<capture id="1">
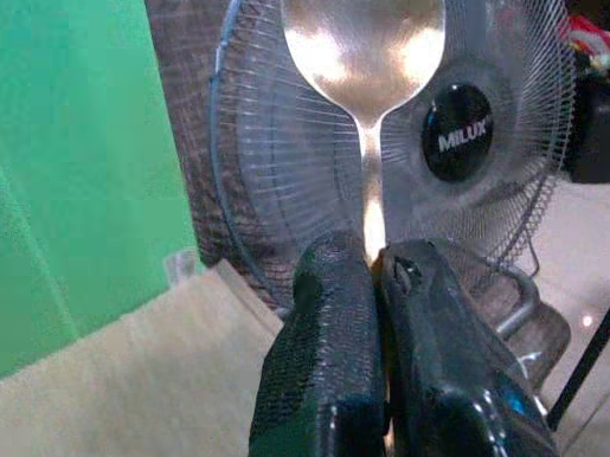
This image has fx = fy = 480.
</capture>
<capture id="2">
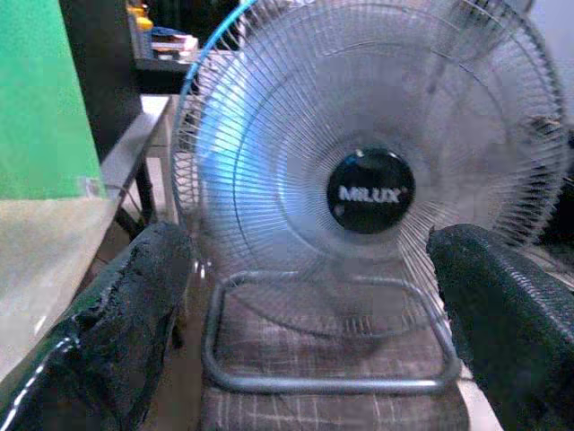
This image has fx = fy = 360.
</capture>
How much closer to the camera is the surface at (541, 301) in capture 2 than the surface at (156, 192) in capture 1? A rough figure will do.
24 cm
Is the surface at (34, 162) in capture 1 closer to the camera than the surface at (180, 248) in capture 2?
No
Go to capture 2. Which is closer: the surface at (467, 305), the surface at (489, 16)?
The surface at (467, 305)
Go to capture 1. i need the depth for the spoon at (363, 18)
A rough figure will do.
12 cm
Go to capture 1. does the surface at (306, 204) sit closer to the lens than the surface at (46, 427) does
No
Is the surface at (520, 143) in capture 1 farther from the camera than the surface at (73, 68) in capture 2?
Yes
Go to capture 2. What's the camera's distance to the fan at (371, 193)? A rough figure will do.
34 cm
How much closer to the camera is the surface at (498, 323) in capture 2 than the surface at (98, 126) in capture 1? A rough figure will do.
19 cm
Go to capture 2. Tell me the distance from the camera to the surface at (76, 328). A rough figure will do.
6 cm
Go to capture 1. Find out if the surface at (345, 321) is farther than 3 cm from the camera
Yes
